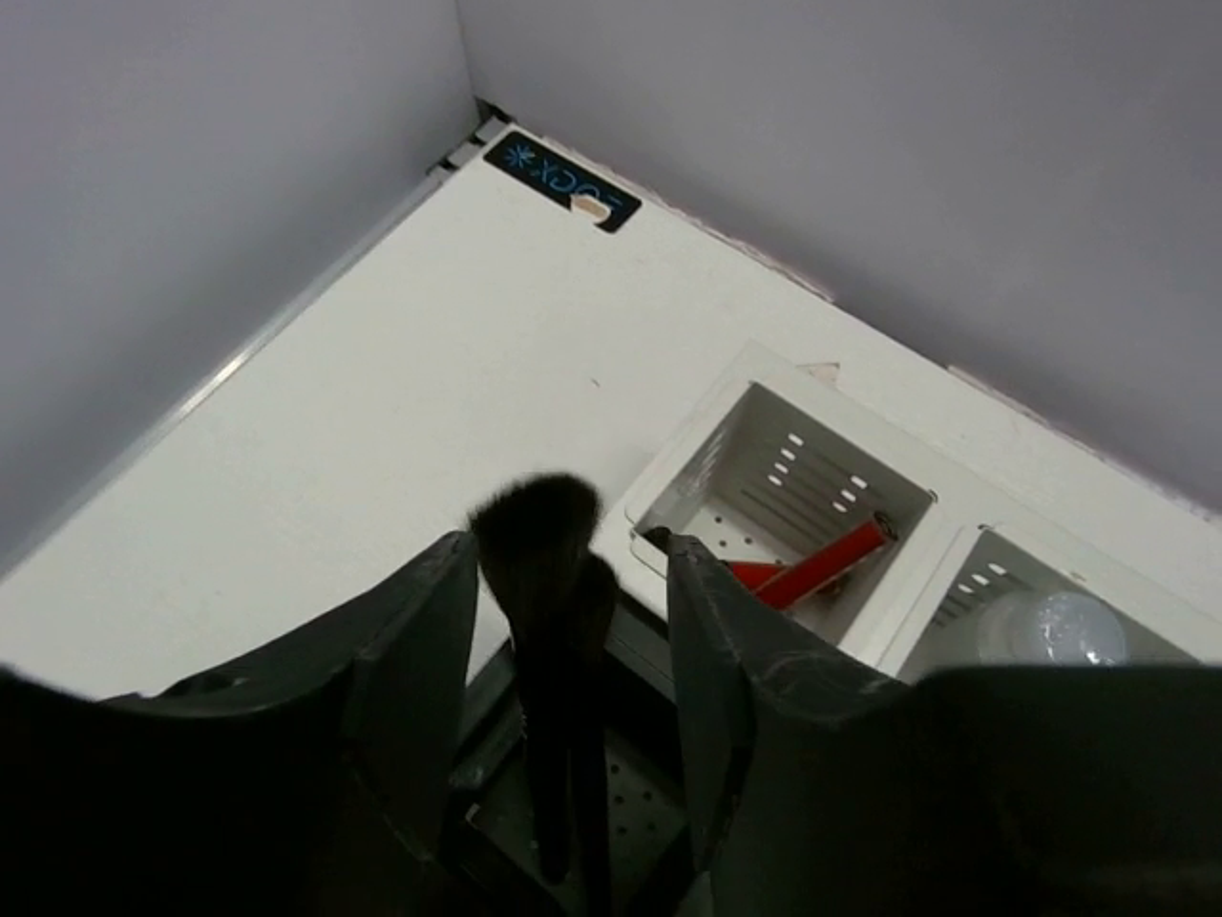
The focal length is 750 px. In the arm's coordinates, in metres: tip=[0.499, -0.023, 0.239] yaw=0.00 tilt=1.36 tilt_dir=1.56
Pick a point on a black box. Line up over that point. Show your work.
Black box: at (638, 803)
Going straight down, the gripper lands at: (568, 610)
Gap right in the image ≈ 0.031 m
Gap up in the image ≈ -0.036 m
Image right, in the arm's axes = (cos(yaw), sin(yaw)) = (cos(0.00), sin(0.00)) = (1.000, 0.000)
Image up, in the arm's axes = (-sin(yaw), cos(yaw)) = (0.000, 1.000)
Move = gap right * image right + gap up * image up = 0.031 * (1.000, 0.000) + (-0.036) * (0.000, 1.000) = (0.031, -0.036) m
New position = tip + move = (0.499, -0.023) + (0.031, -0.036) = (0.530, -0.059) m
Distance to move = sqrt(0.031^2 + (-0.036)^2) = 0.048 m
Already lined up (within 0.02 m)? 0.048 >= 0.02, so no
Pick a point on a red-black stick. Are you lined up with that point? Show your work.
Red-black stick: at (821, 566)
Going straight down, the gripper lands at: (568, 610)
Gap right in the image ≈ 0.096 m
Gap up in the image ≈ 0.043 m
Image right, in the arm's axes = (cos(yaw), sin(yaw)) = (cos(0.00), sin(0.00)) = (1.000, 0.000)
Image up, in the arm's axes = (-sin(yaw), cos(yaw)) = (0.000, 1.000)
Move = gap right * image right + gap up * image up = 0.096 * (1.000, 0.000) + 0.043 * (0.000, 1.000) = (0.096, 0.043) m
New position = tip + move = (0.499, -0.023) + (0.096, 0.043) = (0.595, 0.020) m
Distance to move = sqrt(0.096^2 + 0.043^2) = 0.105 m
Lined up (within 0.02 m)? 0.105 >= 0.02, so no
